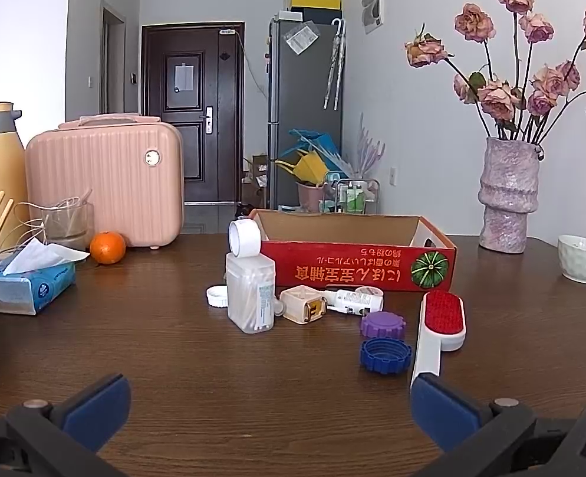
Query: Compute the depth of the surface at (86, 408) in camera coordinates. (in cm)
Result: The surface at (86, 408) appears at a camera distance of 10.0 cm.
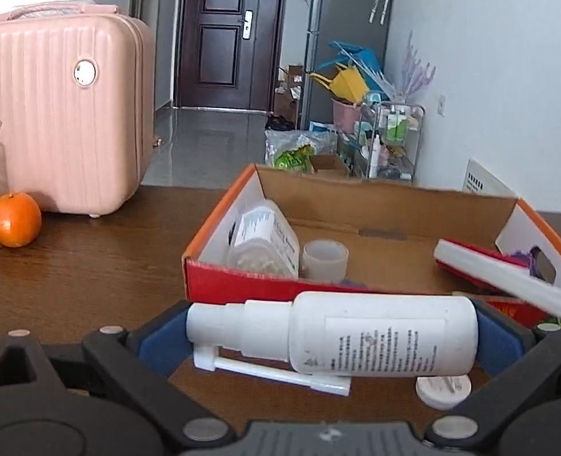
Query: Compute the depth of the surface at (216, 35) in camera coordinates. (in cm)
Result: The surface at (216, 35) appears at a camera distance of 426.2 cm.
